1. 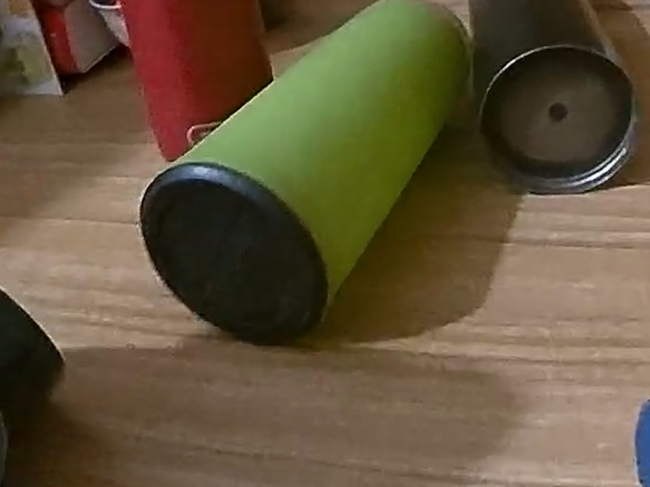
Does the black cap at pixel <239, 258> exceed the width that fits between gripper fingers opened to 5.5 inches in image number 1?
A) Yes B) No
B
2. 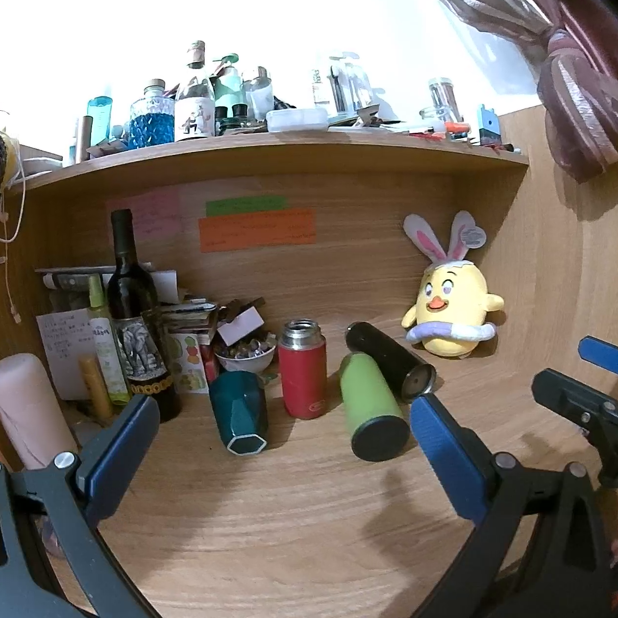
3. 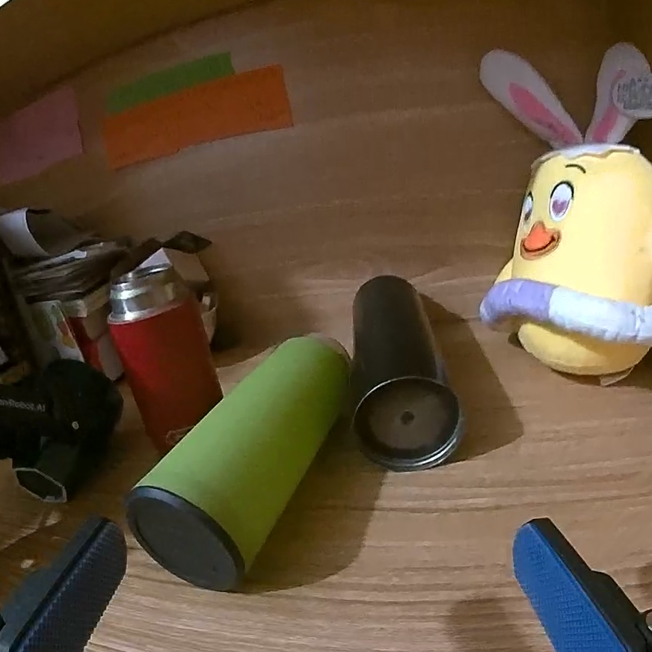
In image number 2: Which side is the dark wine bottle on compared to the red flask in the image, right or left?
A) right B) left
B
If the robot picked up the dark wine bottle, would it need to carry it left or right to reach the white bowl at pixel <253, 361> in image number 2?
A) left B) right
B
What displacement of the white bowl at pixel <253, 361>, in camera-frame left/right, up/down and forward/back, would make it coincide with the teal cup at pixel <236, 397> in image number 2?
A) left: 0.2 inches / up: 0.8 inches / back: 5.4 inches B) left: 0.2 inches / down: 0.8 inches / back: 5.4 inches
B
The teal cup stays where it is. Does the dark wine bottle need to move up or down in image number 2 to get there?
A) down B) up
A
